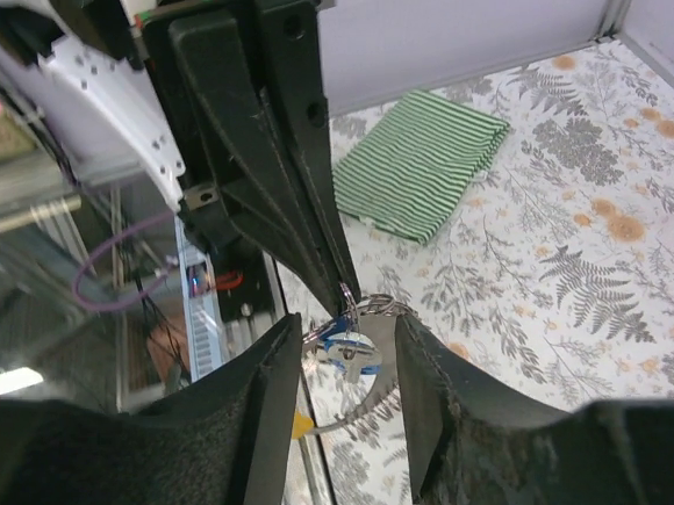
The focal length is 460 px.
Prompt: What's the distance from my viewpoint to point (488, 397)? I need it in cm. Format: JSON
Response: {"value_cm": 7.8}

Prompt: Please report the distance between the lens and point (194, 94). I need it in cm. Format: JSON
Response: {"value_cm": 17.2}

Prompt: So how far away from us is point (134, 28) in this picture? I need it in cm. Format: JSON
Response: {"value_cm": 16.2}

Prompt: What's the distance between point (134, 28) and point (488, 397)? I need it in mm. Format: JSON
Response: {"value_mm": 166}

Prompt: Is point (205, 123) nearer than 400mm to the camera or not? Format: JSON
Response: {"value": true}

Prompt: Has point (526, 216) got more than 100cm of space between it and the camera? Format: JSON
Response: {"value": false}

